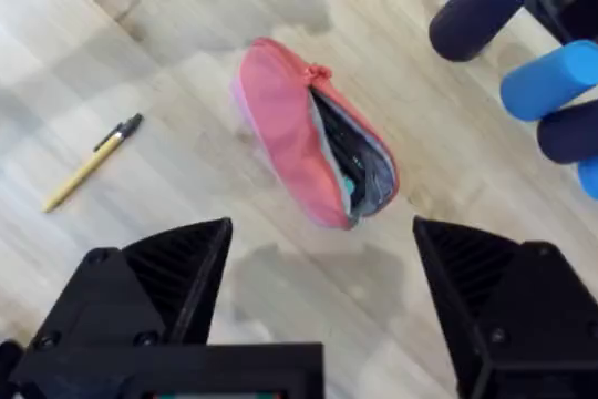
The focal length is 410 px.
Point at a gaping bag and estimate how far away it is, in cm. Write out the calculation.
Pixel: (290, 133)
Edge pixels: (246, 50), (373, 214)
Apparent size = sqrt((373 - 246)^2 + (214 - 50)^2) = 207 px
True size ≈ 22.8 cm
Distance from the camera = focal length * true size / apparent size = 410 * 22.8 / 207 = 45.2 cm
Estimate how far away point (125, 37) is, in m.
0.472
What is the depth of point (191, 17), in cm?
48.6
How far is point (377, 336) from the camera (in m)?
0.478
